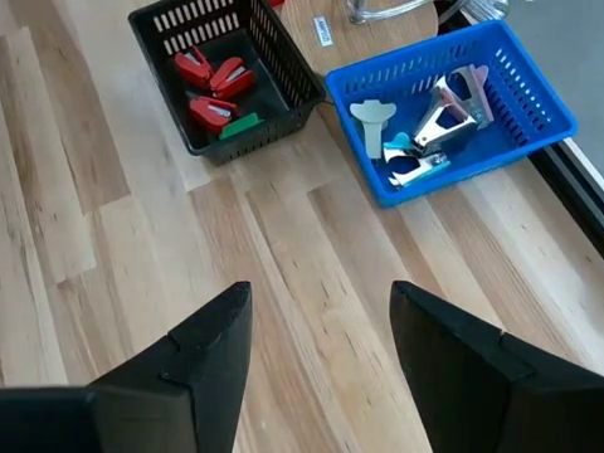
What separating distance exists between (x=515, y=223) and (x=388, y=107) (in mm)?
138

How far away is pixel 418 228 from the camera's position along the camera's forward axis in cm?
33.0

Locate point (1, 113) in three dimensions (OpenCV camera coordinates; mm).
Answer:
(-284, -107, 372)

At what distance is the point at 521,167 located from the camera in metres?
0.346

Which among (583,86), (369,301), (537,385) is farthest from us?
(583,86)

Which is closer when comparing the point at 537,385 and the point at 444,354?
the point at 537,385

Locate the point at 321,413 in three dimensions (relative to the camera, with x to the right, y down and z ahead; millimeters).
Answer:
(13, 131, 287)

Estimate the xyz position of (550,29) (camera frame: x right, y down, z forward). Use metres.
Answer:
(0.871, -0.692, 1.448)

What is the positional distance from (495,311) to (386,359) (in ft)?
0.293

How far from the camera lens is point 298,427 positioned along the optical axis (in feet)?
0.932

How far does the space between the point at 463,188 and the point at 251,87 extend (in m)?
0.207

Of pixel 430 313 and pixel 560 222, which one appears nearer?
pixel 430 313

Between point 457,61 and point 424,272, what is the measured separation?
0.181 meters

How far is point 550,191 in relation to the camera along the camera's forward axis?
1.111 feet

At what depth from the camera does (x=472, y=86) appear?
0.350m

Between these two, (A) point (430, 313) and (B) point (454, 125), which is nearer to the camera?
(A) point (430, 313)

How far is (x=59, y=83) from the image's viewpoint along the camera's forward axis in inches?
15.06

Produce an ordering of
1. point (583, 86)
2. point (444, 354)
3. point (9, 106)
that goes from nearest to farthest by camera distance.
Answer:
point (444, 354)
point (9, 106)
point (583, 86)

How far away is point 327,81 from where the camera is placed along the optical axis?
30.8 centimetres

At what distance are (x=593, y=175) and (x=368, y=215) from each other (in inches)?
6.95

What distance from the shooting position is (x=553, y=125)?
12.02 inches

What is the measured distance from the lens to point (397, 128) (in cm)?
35.0

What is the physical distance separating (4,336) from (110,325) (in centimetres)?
8.4
